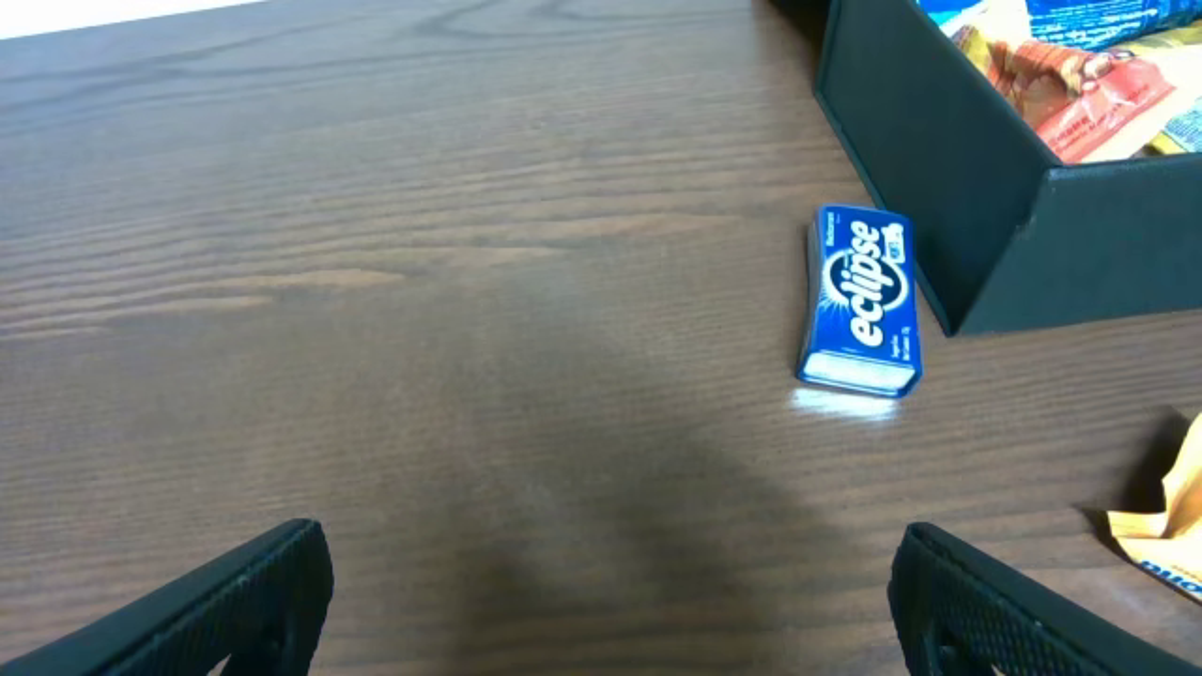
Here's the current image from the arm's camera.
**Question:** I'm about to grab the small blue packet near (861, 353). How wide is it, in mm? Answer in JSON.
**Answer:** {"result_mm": 38}

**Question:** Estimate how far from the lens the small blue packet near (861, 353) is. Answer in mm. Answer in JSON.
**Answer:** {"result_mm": 210}

